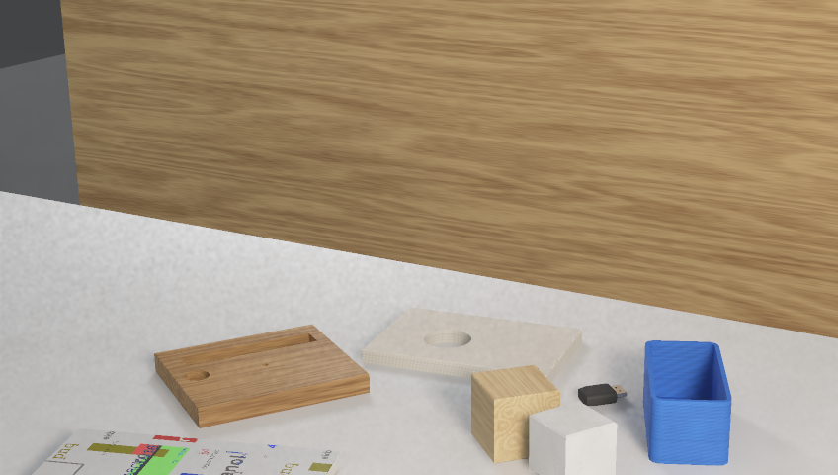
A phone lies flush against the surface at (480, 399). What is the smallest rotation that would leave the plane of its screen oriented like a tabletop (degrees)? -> 90
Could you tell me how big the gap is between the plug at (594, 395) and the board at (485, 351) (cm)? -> 3
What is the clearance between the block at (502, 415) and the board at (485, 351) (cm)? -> 6
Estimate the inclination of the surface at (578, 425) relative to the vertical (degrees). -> 90
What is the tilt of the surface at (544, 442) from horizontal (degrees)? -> 90
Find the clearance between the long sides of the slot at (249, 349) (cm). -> 2
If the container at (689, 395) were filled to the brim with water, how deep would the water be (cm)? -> 4
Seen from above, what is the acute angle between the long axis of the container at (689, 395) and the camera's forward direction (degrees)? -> 7
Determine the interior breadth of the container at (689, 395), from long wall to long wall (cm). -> 5
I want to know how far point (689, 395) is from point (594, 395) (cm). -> 7
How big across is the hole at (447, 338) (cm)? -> 4
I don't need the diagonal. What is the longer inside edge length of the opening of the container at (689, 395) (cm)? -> 10
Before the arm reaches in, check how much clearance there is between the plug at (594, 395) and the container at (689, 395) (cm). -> 1
